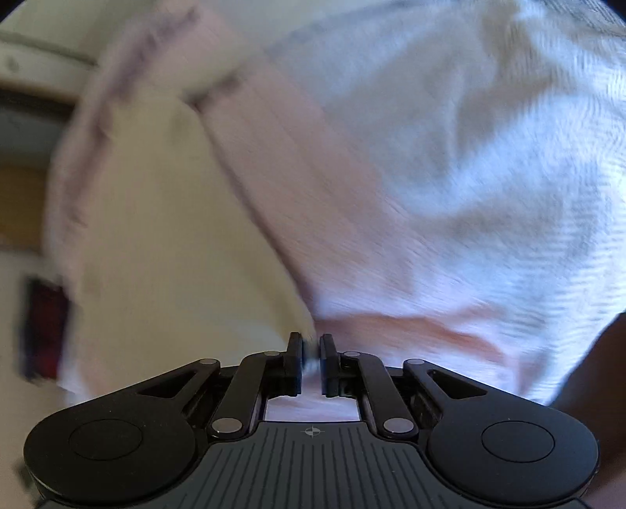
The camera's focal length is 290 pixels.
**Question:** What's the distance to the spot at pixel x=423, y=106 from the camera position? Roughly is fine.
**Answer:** 18 cm

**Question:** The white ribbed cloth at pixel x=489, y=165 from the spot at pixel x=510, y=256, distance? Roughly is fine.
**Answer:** 6 cm

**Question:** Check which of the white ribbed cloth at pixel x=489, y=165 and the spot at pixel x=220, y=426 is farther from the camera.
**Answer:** the white ribbed cloth at pixel x=489, y=165

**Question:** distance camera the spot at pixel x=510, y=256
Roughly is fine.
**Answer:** 14 cm

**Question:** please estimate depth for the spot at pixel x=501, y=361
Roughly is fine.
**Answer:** 14 cm

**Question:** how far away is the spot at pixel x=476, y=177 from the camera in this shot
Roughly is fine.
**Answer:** 15 cm

